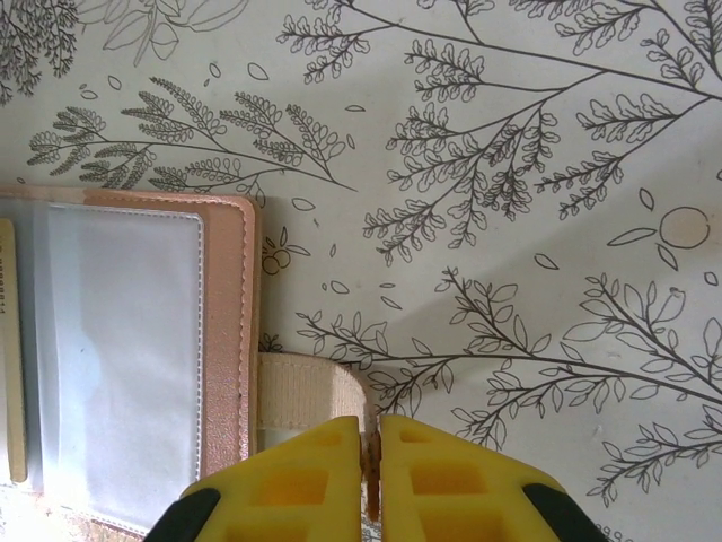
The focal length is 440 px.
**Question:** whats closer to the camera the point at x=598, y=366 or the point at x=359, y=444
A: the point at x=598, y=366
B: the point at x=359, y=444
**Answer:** B: the point at x=359, y=444

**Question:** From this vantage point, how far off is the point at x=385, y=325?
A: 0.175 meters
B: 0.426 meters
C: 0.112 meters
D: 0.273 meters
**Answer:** C: 0.112 meters

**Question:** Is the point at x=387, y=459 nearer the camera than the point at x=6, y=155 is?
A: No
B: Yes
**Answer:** B: Yes

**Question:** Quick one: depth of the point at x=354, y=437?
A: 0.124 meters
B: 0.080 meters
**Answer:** B: 0.080 meters

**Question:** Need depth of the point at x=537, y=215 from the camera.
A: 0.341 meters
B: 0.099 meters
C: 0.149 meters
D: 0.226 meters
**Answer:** B: 0.099 meters

